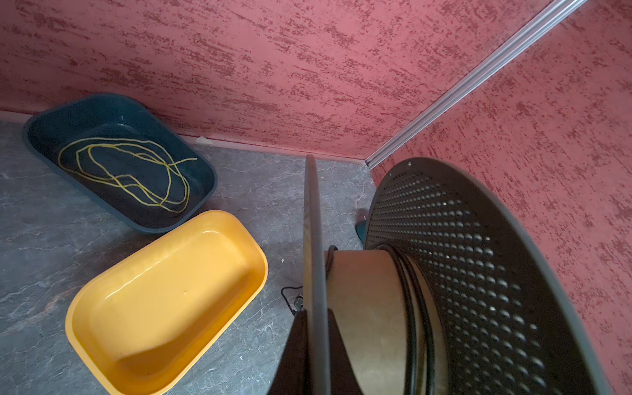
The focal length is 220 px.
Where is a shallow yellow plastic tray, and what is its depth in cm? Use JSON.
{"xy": [150, 314], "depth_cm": 34.4}
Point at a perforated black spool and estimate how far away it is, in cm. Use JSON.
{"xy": [516, 340], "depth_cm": 6.8}
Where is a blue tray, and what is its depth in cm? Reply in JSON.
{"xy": [106, 114], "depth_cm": 40.0}
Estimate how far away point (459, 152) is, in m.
0.677
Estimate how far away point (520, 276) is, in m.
0.067
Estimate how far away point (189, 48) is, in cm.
35.9
